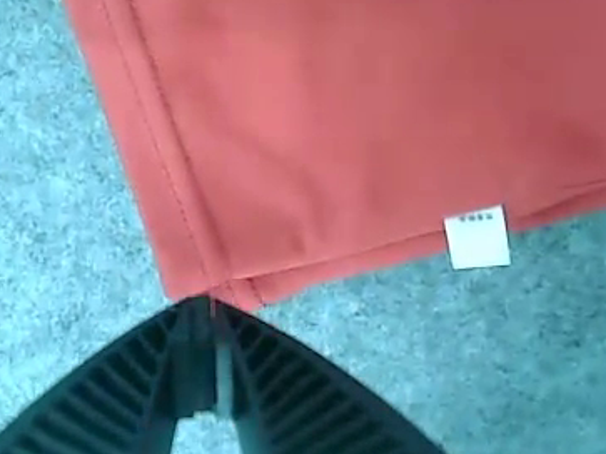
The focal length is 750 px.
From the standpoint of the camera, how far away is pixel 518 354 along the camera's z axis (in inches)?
9.15

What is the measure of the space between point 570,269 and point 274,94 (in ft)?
0.330

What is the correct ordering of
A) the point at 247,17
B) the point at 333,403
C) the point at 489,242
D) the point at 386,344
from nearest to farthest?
the point at 333,403 < the point at 247,17 < the point at 489,242 < the point at 386,344

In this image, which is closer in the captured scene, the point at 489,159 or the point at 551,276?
the point at 489,159

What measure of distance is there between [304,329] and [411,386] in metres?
0.038

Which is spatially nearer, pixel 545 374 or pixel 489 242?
pixel 489 242

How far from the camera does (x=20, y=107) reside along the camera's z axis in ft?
0.637

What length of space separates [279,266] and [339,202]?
25 mm

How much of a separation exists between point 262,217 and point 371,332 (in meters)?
0.053

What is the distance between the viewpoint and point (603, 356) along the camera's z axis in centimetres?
23.4

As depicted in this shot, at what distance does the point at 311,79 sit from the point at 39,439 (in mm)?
119

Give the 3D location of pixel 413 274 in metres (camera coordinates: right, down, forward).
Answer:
(0.032, 0.014, 0.221)

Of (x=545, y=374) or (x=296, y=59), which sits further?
(x=545, y=374)

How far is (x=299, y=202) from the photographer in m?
0.199

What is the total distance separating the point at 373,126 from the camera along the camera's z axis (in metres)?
0.193

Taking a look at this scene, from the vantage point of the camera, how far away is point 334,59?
186 millimetres

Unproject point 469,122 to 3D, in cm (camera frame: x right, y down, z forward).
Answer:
(4.2, -2.7, 19.3)

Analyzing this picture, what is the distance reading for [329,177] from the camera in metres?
0.197

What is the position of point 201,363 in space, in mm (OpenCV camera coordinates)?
(-16, 21, 119)

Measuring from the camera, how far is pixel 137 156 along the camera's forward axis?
19.5 centimetres

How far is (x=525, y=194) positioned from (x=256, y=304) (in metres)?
0.080

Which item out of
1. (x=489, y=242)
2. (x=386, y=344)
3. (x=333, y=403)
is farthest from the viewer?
(x=386, y=344)

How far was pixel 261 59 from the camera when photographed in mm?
185
